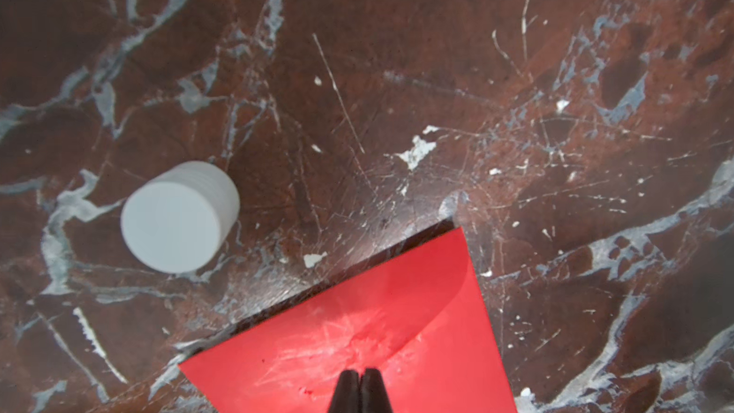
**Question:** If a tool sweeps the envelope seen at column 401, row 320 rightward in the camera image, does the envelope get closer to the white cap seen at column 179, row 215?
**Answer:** no

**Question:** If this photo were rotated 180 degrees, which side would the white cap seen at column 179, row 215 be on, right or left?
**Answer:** right

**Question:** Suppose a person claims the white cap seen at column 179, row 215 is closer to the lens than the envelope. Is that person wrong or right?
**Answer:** right

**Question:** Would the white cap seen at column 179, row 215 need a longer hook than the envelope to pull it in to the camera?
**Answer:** no

